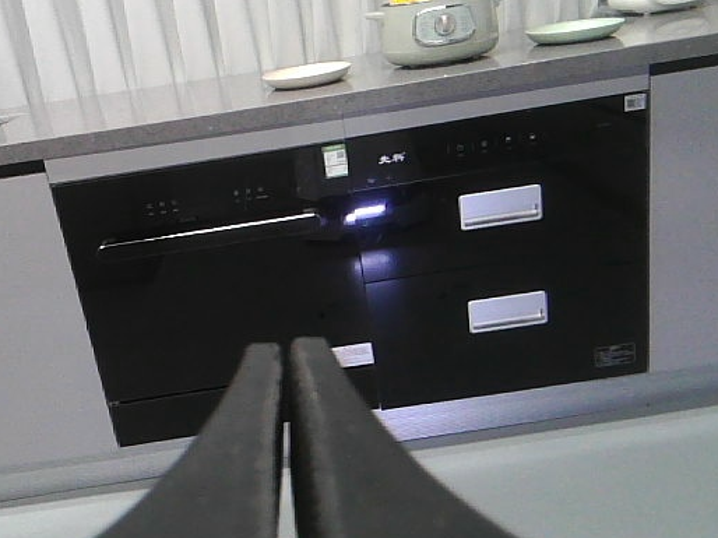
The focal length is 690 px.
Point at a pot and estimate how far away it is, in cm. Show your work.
Location: (443, 30)
Edge pixels: (382, 39), (496, 19)
Apparent span = √((496 − 382)² + (39 − 19)²) = 116 px
Actual span ≈ 23.5 cm
Depth = focal length × actual span ÷ apparent span = 690 × 23.5 ÷ 116 = 139.8 cm
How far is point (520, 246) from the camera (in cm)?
144.7
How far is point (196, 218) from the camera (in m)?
1.405
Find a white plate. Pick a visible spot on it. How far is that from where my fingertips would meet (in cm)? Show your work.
Where the fingertips would meet: pixel (283, 390), depth ≈ 12.0 cm
White plate: pixel (324, 71), depth ≈ 143.1 cm
Ahead = object depth − fingertip depth = 143.1 − 12.0 = 131.1 cm
Right of the fingertips ≈ 8.8 cm
Down from the fingertips ≈ -32.9 cm
Distance = √(ahead² + right² + down²) = √(131.1² + 8.8² + (-32.9)²) = 135.5 cm
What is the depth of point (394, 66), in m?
1.587
